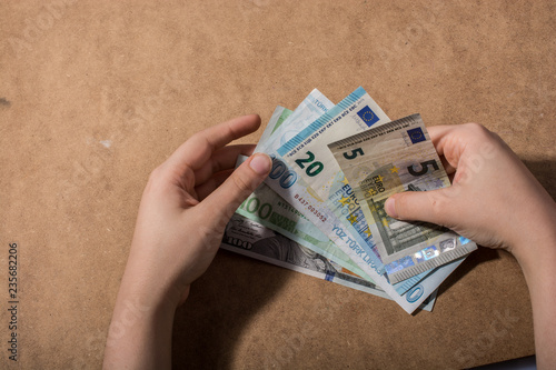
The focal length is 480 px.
- Not the length, the width: how wide is the green banknote at pixel (388, 177)?
a: 17mm b: 58mm c: 31mm d: 9mm
- b
- Not the length, the width: how wide is the fan of banknotes at pixel (348, 201)?
a: 156mm b: 74mm
- a
- What's the straight distance from the banknote at pixel (334, 225) over to the green banknote at pixel (388, 177)?
a: 49mm b: 25mm c: 13mm
- a
- Need the banknote at pixel (334, 225)'s length.
a: 149mm b: 324mm c: 703mm d: 1525mm
- a
